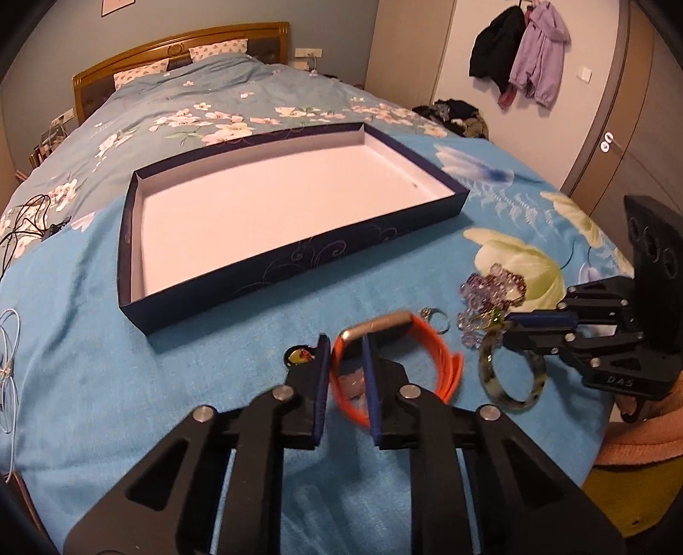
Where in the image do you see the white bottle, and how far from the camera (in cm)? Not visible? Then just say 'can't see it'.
can't see it
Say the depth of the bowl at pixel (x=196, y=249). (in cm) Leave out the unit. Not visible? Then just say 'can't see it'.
can't see it
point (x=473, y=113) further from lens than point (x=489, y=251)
yes
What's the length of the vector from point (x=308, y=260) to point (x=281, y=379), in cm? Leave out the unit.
7.8
